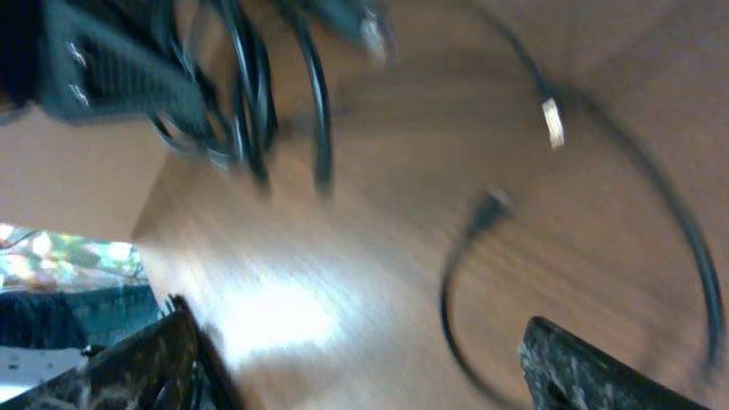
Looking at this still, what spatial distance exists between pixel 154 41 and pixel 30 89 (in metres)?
0.067

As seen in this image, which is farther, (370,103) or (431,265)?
(370,103)

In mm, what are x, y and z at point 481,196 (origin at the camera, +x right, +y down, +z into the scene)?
(108, -6, 332)

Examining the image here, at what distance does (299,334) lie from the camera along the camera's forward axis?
43.4cm

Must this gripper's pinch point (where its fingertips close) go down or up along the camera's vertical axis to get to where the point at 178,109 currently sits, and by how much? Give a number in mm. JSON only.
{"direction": "up", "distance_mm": 84}

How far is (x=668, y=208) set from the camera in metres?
0.242

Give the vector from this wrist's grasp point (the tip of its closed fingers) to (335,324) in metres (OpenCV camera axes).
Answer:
(-0.028, 0.096, 0.307)

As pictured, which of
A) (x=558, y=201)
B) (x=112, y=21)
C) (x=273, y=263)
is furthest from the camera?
(x=273, y=263)

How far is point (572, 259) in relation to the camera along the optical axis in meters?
0.271

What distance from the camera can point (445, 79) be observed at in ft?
1.296

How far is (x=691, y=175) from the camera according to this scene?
9.41 inches

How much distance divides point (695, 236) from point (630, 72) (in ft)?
0.429

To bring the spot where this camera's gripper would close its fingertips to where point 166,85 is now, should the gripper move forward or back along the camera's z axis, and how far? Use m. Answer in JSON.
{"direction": "forward", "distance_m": 0.095}

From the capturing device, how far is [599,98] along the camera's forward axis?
0.289 meters

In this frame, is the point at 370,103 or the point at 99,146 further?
the point at 99,146

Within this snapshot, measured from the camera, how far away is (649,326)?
0.232m

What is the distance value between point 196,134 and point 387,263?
23.6 centimetres

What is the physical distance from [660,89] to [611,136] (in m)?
0.043

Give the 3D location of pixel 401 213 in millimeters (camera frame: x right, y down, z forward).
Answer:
(42, 10, 385)

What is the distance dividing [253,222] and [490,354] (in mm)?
391

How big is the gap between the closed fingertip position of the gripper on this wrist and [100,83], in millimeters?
189

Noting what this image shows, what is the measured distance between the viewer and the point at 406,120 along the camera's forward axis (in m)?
0.417

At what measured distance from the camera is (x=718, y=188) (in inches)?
9.02

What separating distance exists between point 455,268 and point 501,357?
8.0 centimetres

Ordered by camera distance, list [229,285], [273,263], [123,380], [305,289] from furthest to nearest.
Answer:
[229,285]
[273,263]
[305,289]
[123,380]

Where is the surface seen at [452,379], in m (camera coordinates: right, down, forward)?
(0.075, 0.145, 0.304)

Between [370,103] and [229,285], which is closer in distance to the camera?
[370,103]
